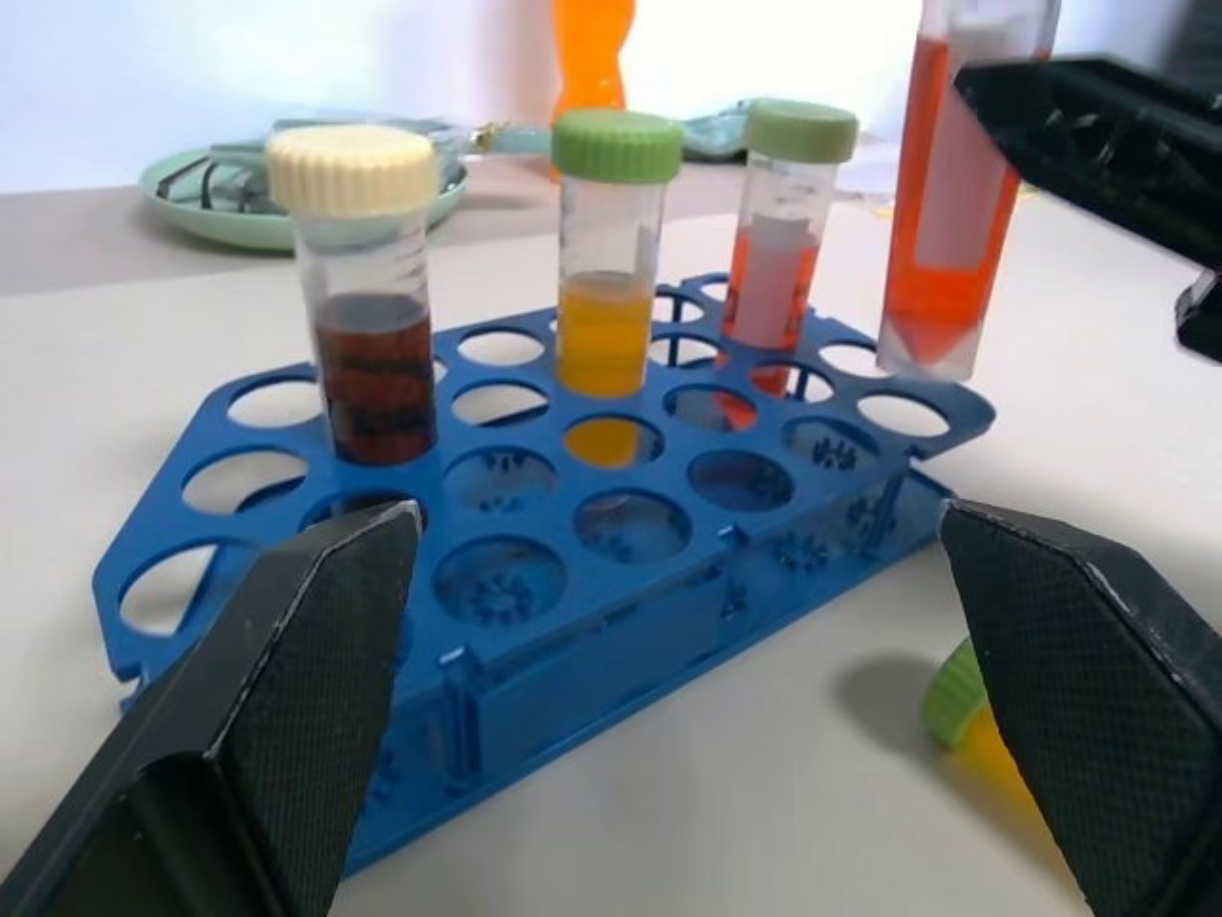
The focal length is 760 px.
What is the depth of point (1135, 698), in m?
0.064
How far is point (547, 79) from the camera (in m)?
0.618
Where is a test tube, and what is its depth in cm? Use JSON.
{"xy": [354, 186], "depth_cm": 15.0}
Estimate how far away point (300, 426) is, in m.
0.201
